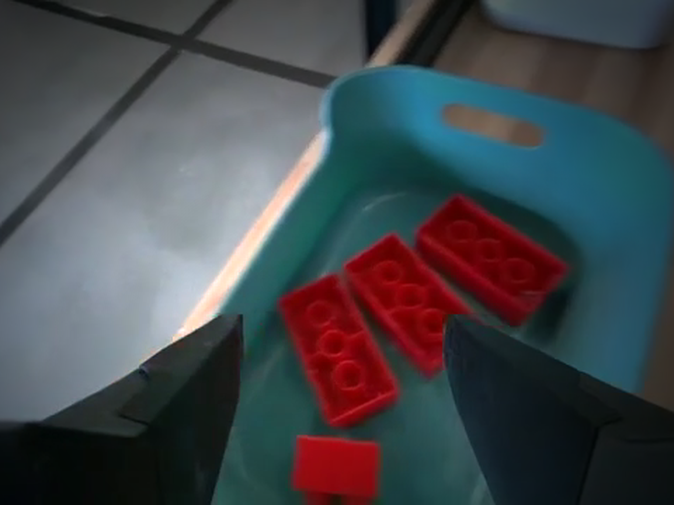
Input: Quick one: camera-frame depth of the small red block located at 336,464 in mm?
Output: ~169 mm
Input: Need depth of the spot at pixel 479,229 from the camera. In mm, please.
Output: ~230 mm
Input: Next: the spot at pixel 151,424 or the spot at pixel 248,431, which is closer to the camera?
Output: the spot at pixel 151,424
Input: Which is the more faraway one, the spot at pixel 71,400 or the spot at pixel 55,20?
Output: the spot at pixel 55,20
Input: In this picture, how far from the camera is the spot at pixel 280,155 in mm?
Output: ~1395 mm
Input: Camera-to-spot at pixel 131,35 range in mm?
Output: ~1818 mm
